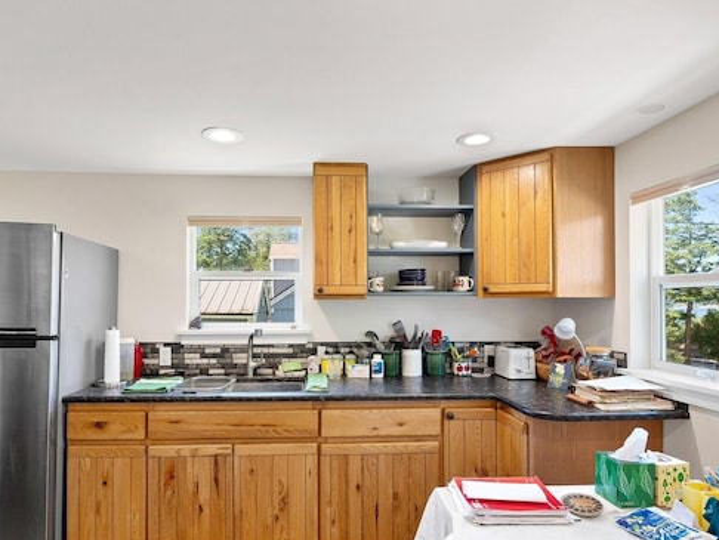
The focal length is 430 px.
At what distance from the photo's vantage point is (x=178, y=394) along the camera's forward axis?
212 cm

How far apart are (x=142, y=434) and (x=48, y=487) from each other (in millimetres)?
454

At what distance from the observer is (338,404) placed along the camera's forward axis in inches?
85.2

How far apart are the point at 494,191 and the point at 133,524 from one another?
8.82 ft

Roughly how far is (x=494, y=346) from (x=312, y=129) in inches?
72.5

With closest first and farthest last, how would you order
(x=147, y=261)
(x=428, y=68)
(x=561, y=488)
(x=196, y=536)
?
(x=561, y=488) → (x=428, y=68) → (x=196, y=536) → (x=147, y=261)

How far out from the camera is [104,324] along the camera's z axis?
247 cm

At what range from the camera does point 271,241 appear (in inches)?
115

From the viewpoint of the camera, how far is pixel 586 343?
105 inches

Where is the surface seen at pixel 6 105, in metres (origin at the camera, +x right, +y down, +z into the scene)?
(-1.53, -0.71, 1.83)

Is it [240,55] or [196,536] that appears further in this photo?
[196,536]

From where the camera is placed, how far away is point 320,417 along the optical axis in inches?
84.7

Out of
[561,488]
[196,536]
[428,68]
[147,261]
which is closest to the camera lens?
[561,488]

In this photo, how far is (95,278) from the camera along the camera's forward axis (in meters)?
2.36

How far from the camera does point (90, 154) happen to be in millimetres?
2417

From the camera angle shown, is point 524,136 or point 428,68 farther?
point 524,136

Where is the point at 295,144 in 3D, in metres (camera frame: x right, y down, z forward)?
(-0.35, -0.67, 2.32)

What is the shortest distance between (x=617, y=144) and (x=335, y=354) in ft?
6.76

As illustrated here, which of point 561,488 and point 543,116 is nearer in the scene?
point 561,488

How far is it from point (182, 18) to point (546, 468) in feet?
7.38

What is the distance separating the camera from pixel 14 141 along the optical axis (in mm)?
2212

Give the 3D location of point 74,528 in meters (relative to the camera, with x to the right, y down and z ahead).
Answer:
(-1.41, 1.28, 1.98)

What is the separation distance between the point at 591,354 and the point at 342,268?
58.6 inches
